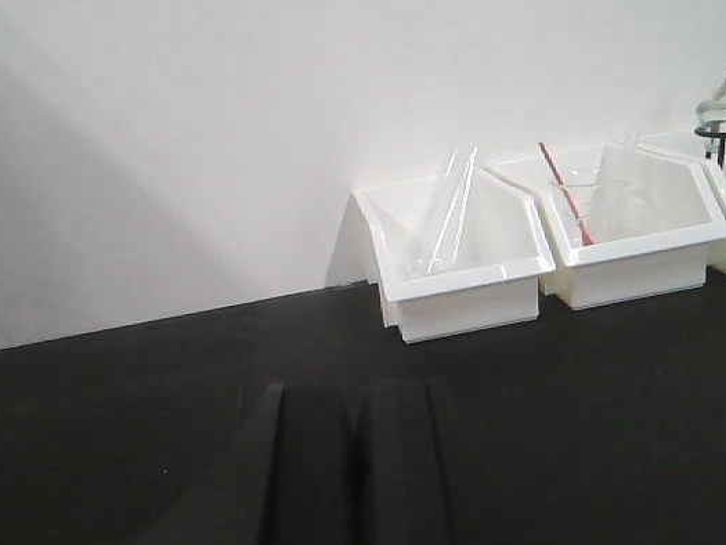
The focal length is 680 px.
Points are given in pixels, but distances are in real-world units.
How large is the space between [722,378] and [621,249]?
15.4cm

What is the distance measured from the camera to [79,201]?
2.555 feet

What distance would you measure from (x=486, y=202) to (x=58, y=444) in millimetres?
479

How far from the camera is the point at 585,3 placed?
2.569 ft

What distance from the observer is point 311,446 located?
0.097 meters

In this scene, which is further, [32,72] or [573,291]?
[32,72]

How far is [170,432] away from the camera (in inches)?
22.05

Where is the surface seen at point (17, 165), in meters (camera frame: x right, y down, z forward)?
(-0.385, -0.120, 0.759)

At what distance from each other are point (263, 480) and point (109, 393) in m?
0.608

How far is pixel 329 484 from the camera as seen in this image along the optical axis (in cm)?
8.9

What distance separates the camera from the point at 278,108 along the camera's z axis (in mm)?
775

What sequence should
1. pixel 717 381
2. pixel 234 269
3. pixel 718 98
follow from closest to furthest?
pixel 717 381 → pixel 718 98 → pixel 234 269

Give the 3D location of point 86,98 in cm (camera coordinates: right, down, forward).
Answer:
(-30.4, -19.1, 74.8)

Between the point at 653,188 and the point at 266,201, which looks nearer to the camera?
the point at 653,188

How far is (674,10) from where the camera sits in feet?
2.619

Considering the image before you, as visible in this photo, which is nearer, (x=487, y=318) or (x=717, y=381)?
(x=717, y=381)

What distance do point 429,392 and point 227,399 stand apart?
1.688 ft

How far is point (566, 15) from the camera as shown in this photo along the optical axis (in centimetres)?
78.4

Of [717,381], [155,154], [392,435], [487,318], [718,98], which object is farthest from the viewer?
[155,154]

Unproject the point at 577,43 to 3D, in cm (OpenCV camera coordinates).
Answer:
(24.9, -26.6, 79.6)

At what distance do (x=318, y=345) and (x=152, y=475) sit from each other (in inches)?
8.72

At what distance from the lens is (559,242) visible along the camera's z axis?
62.8cm

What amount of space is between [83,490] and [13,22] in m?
0.504
